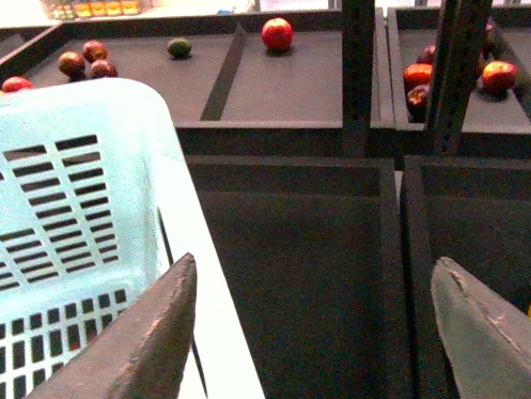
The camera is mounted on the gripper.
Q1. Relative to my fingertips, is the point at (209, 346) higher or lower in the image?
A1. lower

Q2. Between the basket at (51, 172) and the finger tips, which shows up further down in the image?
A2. the finger tips

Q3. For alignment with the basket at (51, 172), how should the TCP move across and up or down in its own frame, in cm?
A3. left: 16.4 cm / down: 7.2 cm

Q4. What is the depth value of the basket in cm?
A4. 28.6 cm

